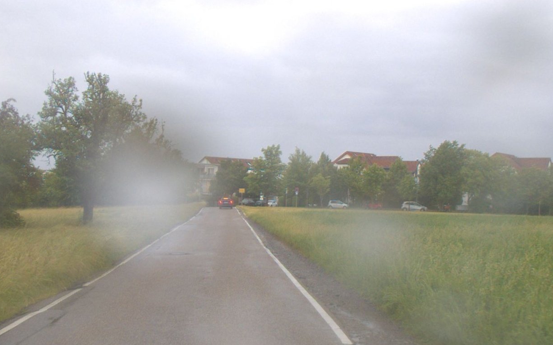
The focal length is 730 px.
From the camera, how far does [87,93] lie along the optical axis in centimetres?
4170

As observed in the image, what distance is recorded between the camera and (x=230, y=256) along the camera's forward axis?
68.8 feet

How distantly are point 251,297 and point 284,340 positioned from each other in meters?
3.60

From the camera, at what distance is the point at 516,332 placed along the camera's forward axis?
7.24 meters

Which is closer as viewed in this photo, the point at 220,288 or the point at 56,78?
the point at 220,288

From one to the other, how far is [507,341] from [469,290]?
229 centimetres

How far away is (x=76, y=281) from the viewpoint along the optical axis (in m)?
15.6

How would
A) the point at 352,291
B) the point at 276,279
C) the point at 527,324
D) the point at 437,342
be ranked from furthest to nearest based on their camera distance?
the point at 276,279
the point at 352,291
the point at 437,342
the point at 527,324

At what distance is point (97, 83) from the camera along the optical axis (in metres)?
41.5

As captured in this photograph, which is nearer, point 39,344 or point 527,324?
point 527,324

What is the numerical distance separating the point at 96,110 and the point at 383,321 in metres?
31.5

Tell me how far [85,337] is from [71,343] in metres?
0.43

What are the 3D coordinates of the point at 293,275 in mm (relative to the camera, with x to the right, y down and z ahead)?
(373, 2139, 15914)

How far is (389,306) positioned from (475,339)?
10.8 feet

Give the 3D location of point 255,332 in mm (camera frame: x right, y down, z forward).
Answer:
(-262, 1862, 8852)

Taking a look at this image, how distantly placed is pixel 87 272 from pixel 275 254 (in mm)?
7598

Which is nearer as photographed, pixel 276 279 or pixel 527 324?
pixel 527 324

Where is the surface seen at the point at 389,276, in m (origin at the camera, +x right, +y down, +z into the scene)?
(1.87, 1.64, 12.12)

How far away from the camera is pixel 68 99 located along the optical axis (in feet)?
133

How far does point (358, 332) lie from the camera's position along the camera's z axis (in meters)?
9.30

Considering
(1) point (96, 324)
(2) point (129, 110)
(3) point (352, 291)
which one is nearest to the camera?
(1) point (96, 324)

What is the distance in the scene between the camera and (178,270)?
17054mm

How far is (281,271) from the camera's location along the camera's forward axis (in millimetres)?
16561
